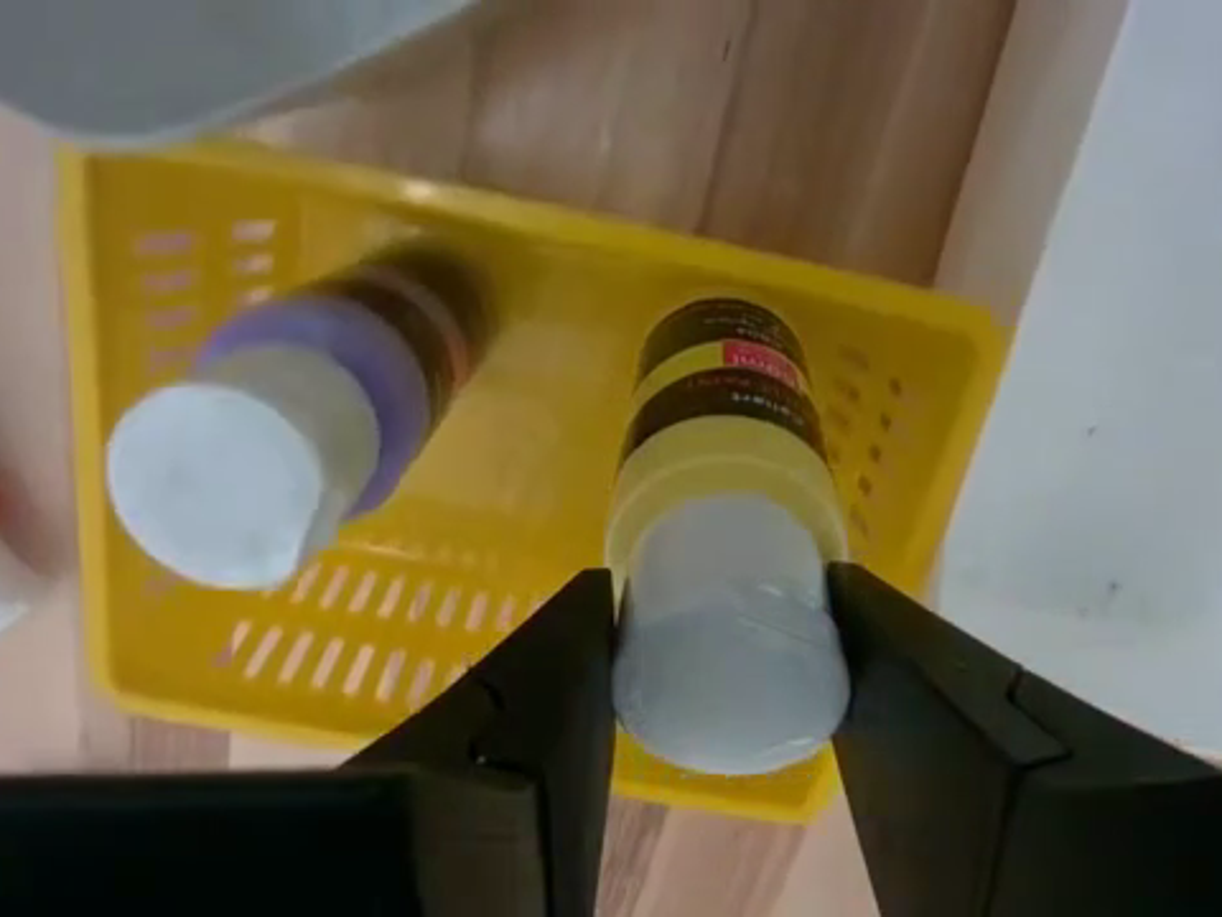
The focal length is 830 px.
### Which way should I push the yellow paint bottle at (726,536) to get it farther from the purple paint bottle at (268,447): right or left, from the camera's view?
right

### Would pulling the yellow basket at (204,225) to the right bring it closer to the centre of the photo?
yes

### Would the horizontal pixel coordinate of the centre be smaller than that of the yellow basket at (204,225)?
no

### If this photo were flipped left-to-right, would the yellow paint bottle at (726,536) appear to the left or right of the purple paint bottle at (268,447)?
left

